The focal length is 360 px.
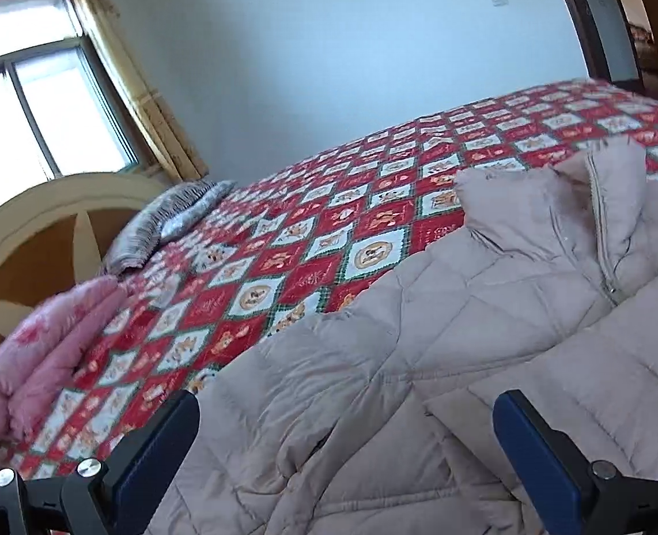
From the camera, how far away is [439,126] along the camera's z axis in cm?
98.2

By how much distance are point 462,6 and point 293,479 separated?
2.328 meters

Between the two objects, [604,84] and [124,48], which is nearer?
[604,84]

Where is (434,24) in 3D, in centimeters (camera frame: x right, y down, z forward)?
(60.1, -146.1, 168.2)

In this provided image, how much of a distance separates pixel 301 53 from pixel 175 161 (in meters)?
1.024

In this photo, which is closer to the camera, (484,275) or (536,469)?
(536,469)

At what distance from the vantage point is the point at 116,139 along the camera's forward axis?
1.709 m

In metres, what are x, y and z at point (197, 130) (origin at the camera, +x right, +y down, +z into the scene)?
(-0.967, -1.009, 2.337)

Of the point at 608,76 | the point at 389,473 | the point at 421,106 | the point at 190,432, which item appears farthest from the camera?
the point at 608,76

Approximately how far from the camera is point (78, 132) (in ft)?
4.828

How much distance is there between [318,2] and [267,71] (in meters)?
0.570

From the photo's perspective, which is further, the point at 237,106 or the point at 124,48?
the point at 237,106

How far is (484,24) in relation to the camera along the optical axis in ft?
5.240

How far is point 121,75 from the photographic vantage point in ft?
4.951

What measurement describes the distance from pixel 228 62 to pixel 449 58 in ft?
4.660

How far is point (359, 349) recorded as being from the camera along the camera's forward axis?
0.264m

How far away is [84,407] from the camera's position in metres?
0.477

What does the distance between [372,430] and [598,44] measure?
443.4 centimetres

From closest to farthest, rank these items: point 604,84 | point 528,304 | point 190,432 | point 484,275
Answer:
point 190,432, point 528,304, point 484,275, point 604,84

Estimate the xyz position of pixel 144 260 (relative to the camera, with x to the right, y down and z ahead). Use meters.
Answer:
(-0.654, -0.031, 1.139)

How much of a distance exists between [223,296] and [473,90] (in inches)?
78.78

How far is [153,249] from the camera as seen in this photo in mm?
1203

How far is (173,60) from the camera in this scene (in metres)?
2.067
